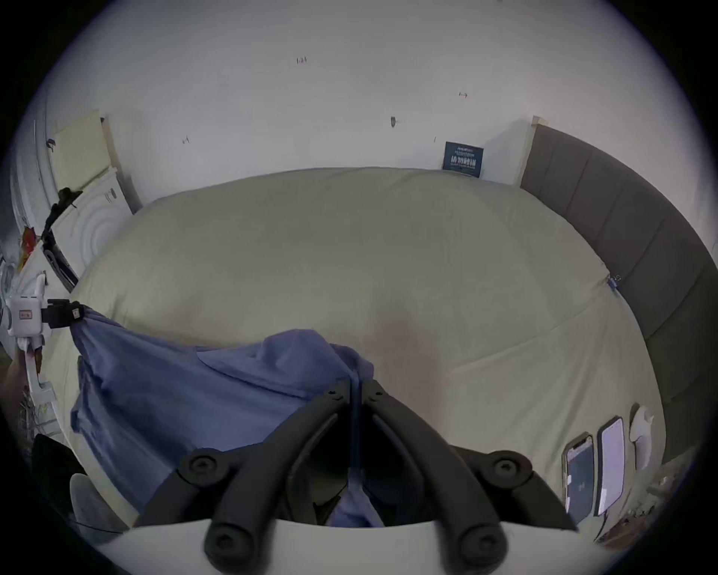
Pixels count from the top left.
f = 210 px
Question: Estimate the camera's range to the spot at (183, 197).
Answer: The camera is 75.0 cm from the spot at (183, 197).

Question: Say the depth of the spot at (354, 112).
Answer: About 63.0 cm from the camera.

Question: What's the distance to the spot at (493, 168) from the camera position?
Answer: Estimated at 73.0 cm.

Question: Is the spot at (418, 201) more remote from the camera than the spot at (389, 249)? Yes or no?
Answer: Yes.

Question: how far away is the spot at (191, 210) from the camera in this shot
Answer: About 59.0 cm from the camera.

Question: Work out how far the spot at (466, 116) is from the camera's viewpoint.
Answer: 58.9 cm from the camera.

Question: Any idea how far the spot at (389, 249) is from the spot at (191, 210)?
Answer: Estimated: 74.2 cm.

